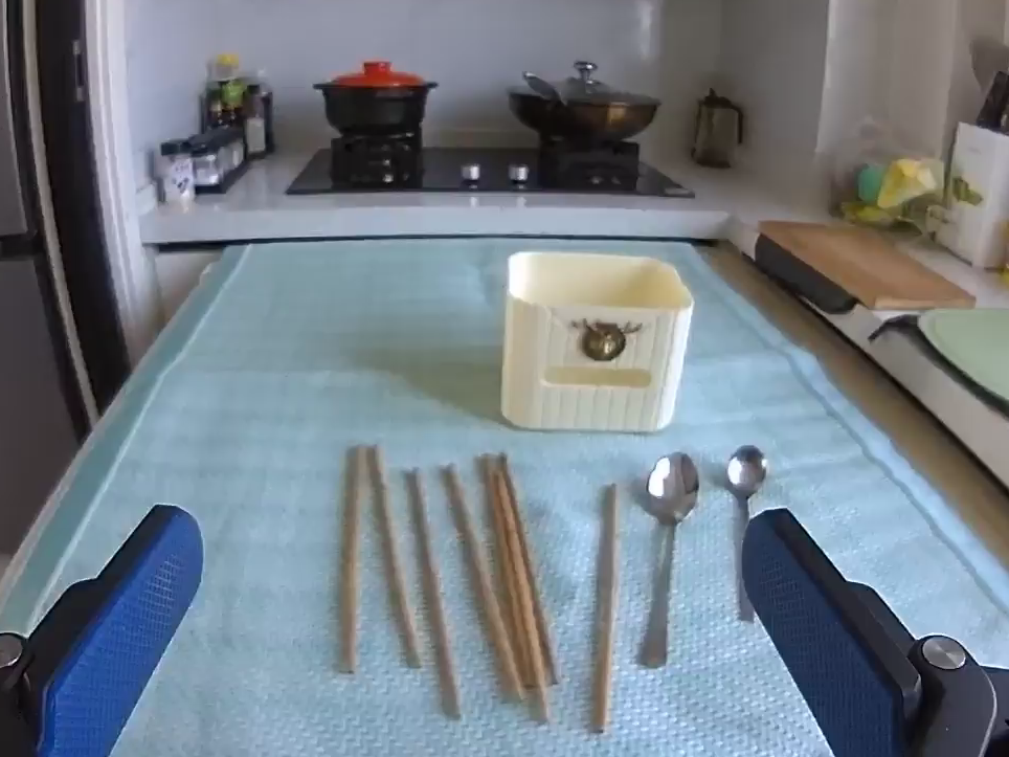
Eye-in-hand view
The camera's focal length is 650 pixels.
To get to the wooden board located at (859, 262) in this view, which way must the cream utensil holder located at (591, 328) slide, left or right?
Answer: right
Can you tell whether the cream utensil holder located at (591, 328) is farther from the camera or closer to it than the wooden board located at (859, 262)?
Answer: closer
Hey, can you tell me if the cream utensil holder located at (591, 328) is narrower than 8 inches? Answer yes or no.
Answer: yes
